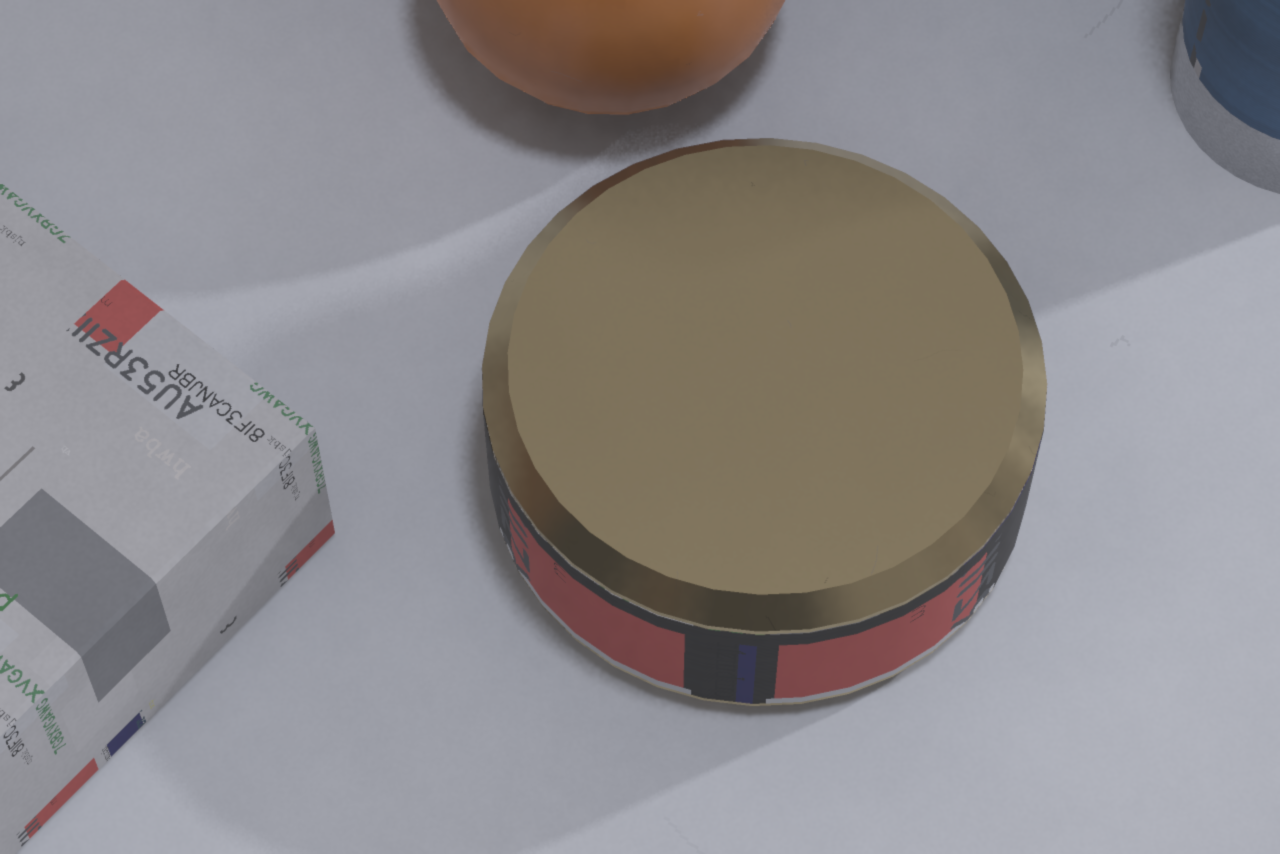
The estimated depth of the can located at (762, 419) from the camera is 0.471 meters.
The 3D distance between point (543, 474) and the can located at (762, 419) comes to 0.034 meters.
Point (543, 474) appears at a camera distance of 0.466 meters.
